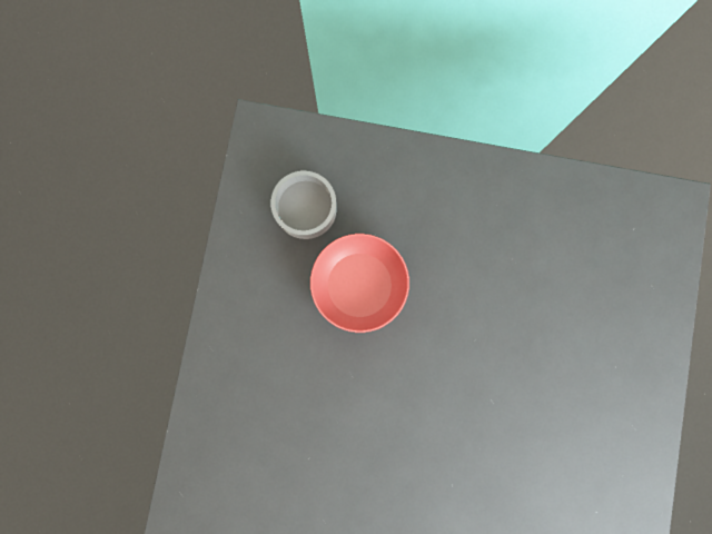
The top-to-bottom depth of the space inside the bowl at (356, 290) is 3.5 centimeters.
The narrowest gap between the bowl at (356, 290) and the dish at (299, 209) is 2.1 centimeters.
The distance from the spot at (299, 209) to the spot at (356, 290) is 11.8 centimeters.
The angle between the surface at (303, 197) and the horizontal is 0°.
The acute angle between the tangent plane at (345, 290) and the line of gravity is 90°.
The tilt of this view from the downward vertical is 6°.
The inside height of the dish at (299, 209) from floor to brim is 2.5 centimeters.
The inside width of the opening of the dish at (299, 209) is 6.5 centimeters.
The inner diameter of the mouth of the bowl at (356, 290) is 10.7 centimeters.
